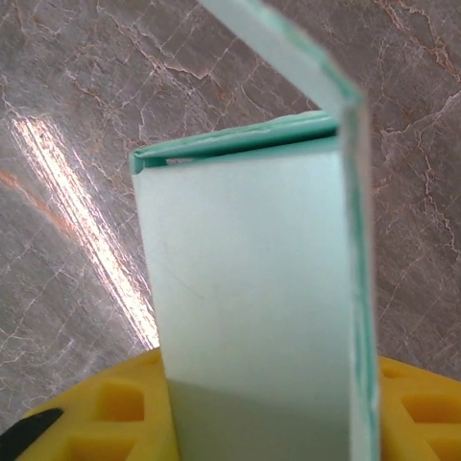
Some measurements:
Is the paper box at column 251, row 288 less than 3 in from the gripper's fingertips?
yes
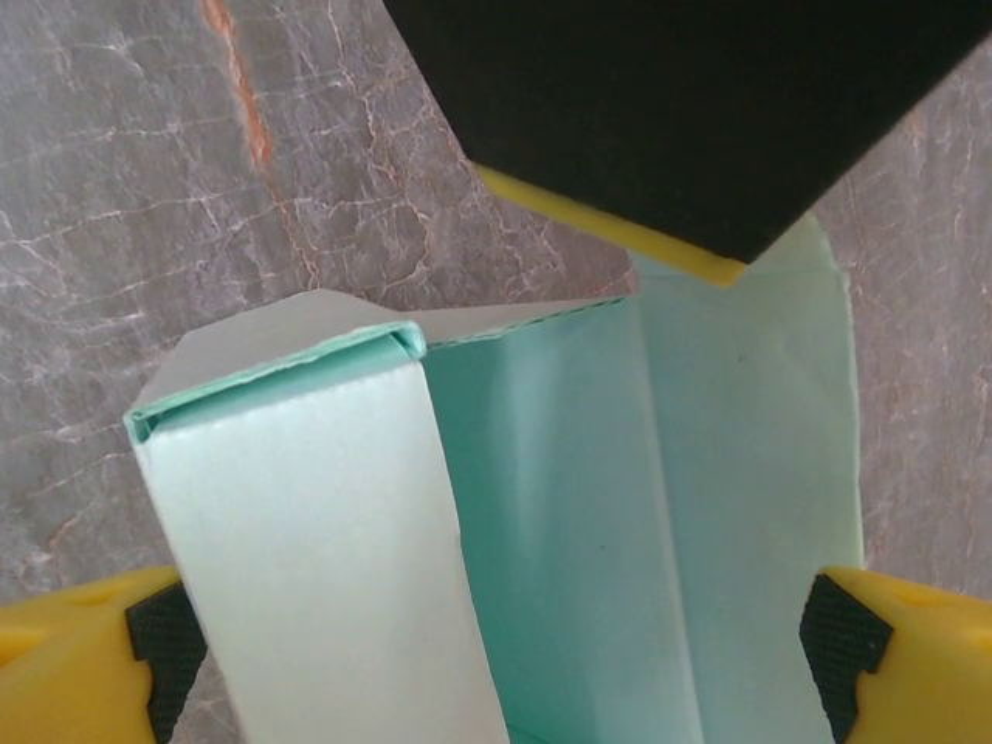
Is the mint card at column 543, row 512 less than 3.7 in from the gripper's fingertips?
yes
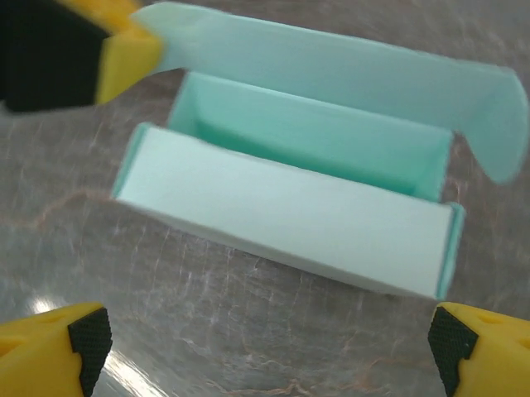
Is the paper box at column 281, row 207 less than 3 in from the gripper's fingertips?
yes
